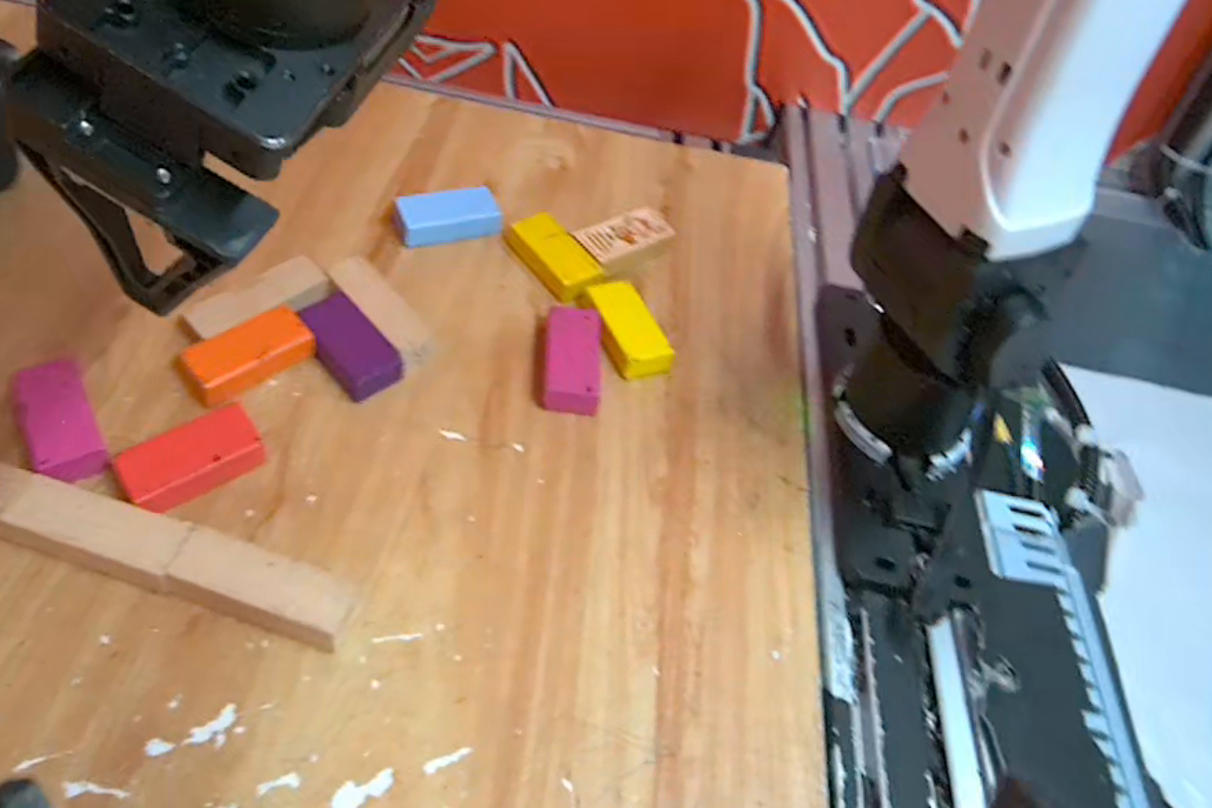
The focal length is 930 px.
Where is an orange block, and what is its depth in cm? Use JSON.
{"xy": [268, 345], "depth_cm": 47.5}
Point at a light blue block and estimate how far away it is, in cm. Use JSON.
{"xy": [461, 213], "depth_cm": 57.1}
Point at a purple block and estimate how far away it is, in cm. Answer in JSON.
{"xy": [359, 356], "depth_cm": 47.6}
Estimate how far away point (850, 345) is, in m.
0.544
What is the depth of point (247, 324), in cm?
48.4
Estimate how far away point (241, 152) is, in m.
0.235
